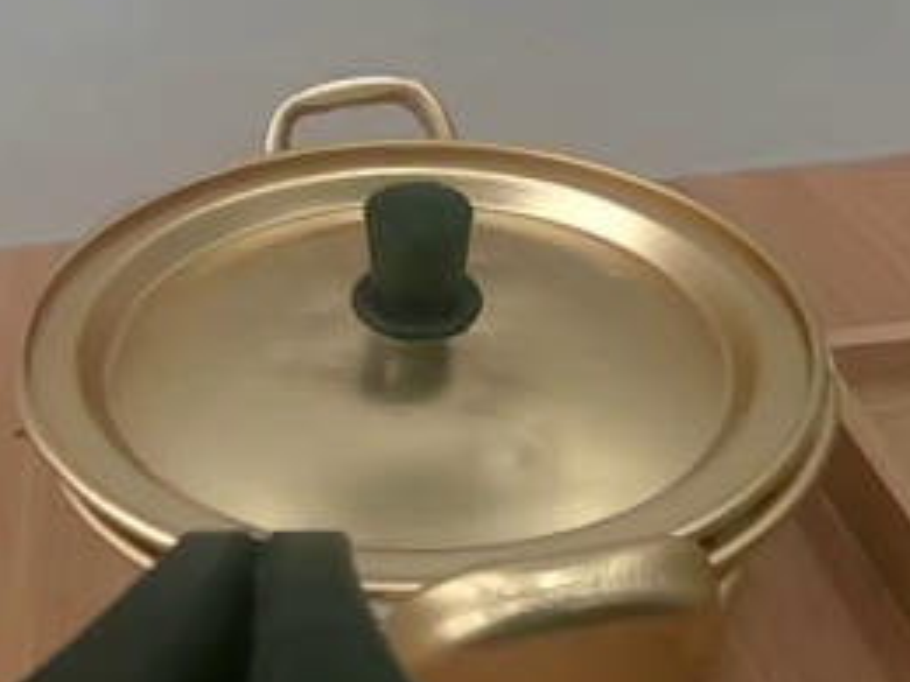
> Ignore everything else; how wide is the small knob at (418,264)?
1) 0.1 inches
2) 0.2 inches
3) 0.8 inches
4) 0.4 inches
3
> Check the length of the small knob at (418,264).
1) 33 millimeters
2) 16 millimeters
1
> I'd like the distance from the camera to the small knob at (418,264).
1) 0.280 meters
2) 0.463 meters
1
